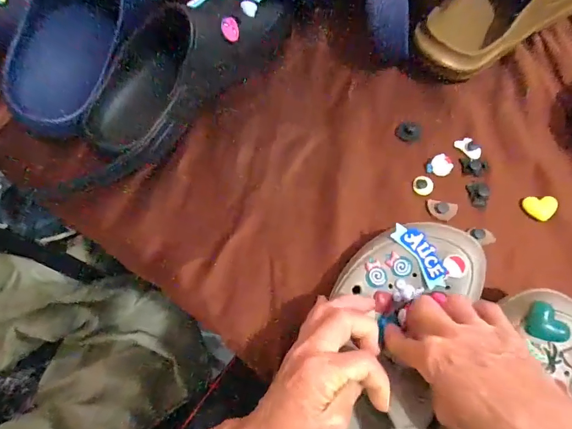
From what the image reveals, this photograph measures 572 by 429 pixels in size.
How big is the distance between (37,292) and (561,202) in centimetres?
88.8

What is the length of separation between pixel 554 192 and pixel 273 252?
1.015 feet

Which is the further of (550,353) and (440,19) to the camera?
(440,19)

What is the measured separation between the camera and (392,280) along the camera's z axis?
34.2 centimetres

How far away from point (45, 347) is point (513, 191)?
89.0 cm

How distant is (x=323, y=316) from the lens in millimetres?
297

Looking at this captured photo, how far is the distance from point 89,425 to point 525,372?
2.336 feet

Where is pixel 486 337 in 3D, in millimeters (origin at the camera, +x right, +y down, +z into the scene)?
(137, 84, 261)

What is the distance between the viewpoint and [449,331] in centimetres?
26.9

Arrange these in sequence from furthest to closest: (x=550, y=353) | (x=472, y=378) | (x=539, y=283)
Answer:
(x=539, y=283) → (x=550, y=353) → (x=472, y=378)

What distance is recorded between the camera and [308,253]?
39.9 cm

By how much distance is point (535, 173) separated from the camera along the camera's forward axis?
16.60 inches

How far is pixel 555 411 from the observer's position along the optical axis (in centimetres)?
21.3

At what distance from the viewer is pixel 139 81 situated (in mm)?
454

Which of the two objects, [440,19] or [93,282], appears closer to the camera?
[440,19]

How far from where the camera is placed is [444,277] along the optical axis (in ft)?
1.080

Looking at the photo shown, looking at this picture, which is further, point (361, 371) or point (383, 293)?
point (383, 293)

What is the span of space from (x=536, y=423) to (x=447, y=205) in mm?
229

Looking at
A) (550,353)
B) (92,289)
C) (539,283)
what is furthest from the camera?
(92,289)

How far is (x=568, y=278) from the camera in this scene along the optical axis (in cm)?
38.7

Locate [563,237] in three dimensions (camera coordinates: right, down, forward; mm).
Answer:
(292, 24, 403)

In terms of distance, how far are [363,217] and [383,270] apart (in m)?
0.091

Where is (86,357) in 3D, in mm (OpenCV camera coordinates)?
(-410, 295, 787)
